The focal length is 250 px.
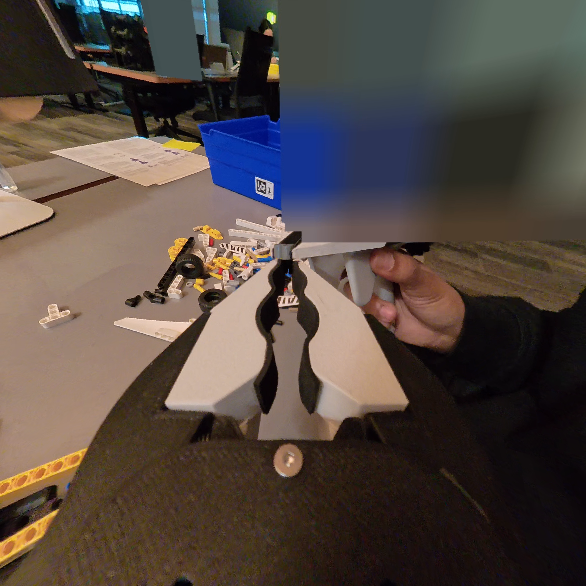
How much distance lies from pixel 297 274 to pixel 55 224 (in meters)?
0.421

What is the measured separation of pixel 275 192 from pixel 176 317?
288 mm

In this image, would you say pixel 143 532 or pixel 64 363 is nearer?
pixel 143 532

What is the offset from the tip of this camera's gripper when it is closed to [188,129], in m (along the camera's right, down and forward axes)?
(-1.313, -2.029, 2.927)

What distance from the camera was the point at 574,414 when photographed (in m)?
0.182

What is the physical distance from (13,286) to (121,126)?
4088 mm

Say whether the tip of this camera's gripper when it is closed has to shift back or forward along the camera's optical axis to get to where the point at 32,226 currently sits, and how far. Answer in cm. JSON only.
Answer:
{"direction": "forward", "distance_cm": 19.1}

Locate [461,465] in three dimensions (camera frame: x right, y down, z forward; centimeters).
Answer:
(3.6, 3.7, 5.3)

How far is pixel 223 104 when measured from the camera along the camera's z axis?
264.4cm

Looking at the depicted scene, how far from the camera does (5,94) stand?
276 mm

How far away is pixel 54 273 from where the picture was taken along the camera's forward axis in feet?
0.932

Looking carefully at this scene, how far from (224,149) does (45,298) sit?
345mm

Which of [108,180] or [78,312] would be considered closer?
[78,312]

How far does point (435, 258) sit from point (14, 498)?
2025mm

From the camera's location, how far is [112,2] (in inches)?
172.68

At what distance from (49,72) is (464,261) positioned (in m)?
2.109

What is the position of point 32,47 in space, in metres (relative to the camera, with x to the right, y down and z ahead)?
(-0.310, -0.292, 0.292)

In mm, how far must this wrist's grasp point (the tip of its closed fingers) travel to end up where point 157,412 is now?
106

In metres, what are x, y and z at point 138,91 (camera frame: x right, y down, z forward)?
(-1.231, -1.606, 1.961)

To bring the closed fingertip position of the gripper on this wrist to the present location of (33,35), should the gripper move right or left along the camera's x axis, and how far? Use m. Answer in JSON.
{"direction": "left", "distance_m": 0.310}

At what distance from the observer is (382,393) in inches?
2.65

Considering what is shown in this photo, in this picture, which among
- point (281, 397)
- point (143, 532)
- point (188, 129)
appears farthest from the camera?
point (188, 129)

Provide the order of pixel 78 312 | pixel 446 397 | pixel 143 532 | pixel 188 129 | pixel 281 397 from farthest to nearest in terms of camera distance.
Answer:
pixel 188 129, pixel 78 312, pixel 281 397, pixel 446 397, pixel 143 532

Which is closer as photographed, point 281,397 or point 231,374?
point 231,374

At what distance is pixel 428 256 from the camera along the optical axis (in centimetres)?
177.0

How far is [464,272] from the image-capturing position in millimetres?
1659

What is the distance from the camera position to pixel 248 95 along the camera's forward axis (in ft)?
6.748
